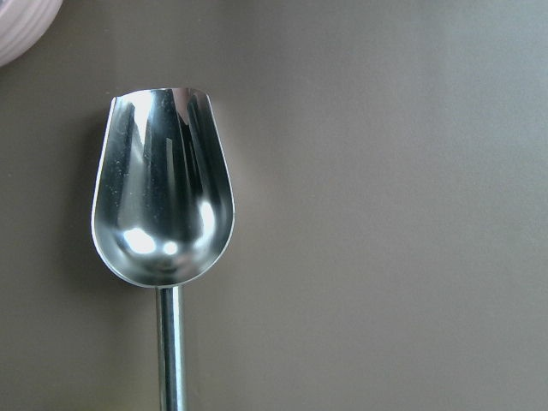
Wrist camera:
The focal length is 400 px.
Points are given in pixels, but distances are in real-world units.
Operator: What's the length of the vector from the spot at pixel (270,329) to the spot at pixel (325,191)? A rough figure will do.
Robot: I get 12 centimetres.
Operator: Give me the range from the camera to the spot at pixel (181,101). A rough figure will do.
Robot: 29 centimetres from the camera.
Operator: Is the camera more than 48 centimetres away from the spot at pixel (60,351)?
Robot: no
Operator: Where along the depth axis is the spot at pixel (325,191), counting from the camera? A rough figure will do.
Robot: The spot at pixel (325,191) sits about 31 centimetres away.
